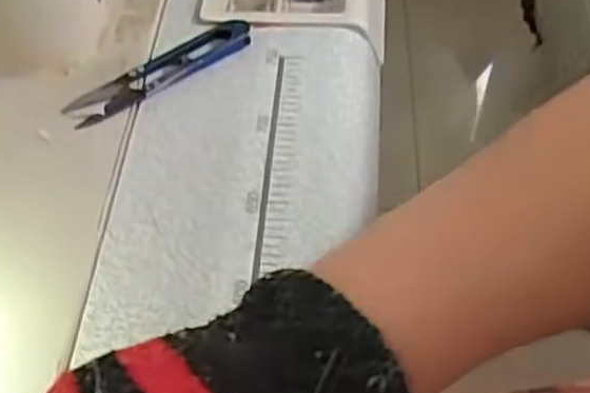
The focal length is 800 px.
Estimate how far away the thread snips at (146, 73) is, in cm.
40.6
